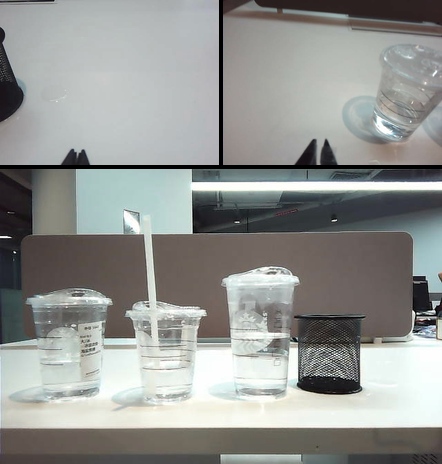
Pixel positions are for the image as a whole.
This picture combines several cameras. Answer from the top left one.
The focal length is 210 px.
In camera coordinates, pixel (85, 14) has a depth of 53 cm.
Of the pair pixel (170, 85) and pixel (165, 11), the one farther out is pixel (165, 11).
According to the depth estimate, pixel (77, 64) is 35 cm from the camera.
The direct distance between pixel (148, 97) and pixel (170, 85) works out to 4 cm.
